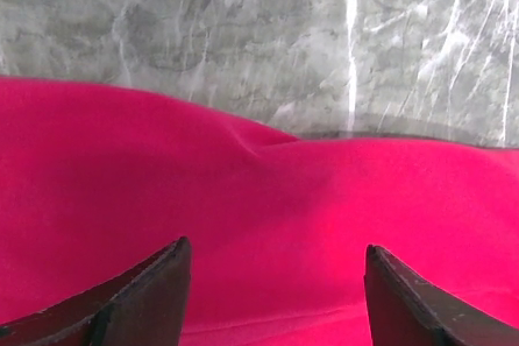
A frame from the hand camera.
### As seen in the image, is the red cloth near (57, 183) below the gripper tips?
No.

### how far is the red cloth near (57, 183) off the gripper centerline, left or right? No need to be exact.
The lateral move that lines the hand up with the red cloth near (57, 183) is 7 cm left.

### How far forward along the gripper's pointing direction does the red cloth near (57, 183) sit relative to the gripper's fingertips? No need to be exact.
The approach-axis offset between the TCP and the red cloth near (57, 183) is 1 cm.

